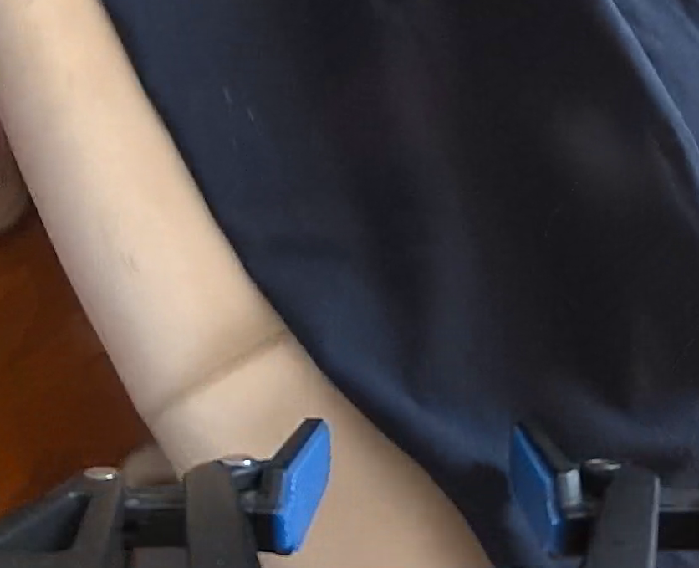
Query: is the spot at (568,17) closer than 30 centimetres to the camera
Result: Yes
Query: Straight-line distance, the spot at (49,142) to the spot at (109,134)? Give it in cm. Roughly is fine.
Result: 3 centimetres
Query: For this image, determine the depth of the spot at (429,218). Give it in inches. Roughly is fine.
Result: 8 inches
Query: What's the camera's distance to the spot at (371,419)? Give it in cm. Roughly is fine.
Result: 20 centimetres
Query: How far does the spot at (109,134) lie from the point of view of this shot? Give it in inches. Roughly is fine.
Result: 8 inches
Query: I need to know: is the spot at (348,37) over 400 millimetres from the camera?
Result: No
